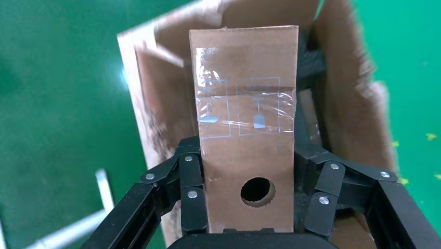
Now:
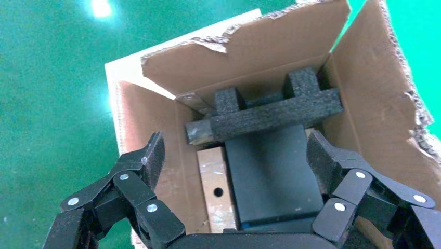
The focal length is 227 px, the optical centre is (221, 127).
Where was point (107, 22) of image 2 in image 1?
out of view
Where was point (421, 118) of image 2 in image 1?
[368, 71]
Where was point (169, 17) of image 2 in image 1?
out of view
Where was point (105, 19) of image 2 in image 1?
out of view
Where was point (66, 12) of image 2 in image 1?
out of view
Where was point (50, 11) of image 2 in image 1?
out of view
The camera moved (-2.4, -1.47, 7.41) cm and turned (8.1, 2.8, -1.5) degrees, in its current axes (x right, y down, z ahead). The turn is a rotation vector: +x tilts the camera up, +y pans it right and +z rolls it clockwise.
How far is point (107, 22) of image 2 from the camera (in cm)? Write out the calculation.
In image 1: out of view, so can't triangulate
Depth by eye ≈ 57.5 cm
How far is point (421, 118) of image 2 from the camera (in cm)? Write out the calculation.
In image 1: (368, 71)
Lens distortion: small
Without the rotation = (368, 71) rotated by (-8.1, -2.8, 1.5) degrees = (351, 109)
Shift in x = 351 - 421 = -70 px
Pixels from centre = 351 - 221 = 130 px
Depth = (focal length · move right - pixels from centre · move ahead) / shift = (227 · (-2.4) - 130 · 7.41) / (-70) = (-544.8 - 963.3) / (-70) = -1508.1 / (-70) = 21.5 cm
